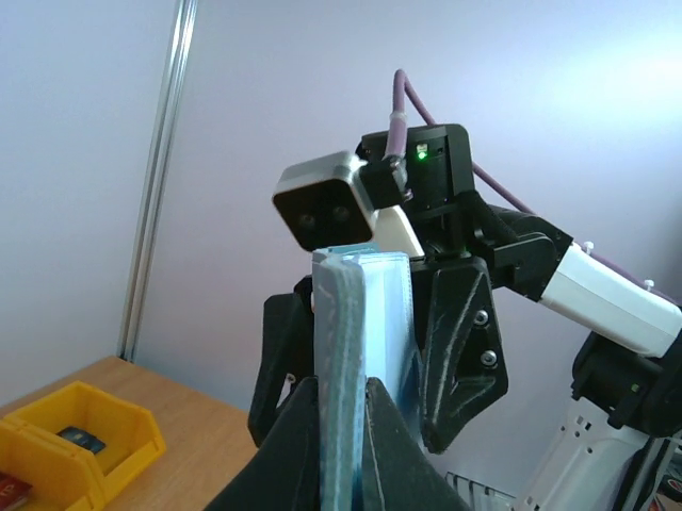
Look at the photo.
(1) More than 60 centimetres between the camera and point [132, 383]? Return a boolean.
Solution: true
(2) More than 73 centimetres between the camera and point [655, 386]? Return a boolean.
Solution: false
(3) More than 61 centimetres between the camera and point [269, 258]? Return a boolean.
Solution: true
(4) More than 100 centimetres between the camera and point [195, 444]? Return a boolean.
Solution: false
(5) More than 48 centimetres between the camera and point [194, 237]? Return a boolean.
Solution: true
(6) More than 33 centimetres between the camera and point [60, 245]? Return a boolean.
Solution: true
